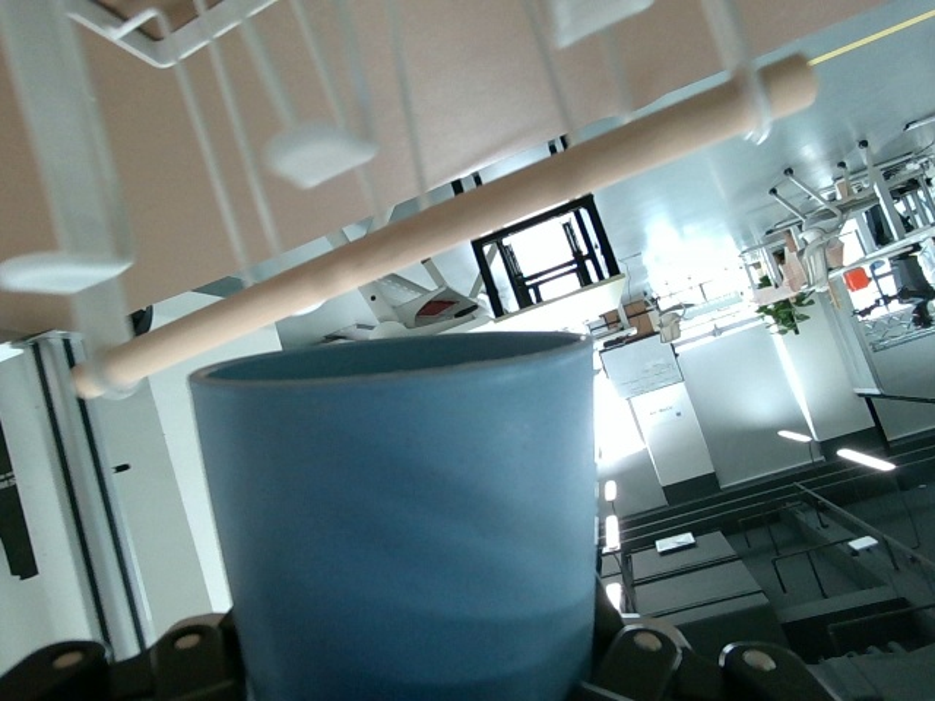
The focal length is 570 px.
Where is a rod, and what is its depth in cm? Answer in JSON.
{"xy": [437, 234], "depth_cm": 16.3}
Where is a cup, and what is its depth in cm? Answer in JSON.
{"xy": [402, 510], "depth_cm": 7.8}
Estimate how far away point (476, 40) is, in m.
0.356
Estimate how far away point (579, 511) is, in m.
0.094
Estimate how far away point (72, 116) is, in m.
0.169
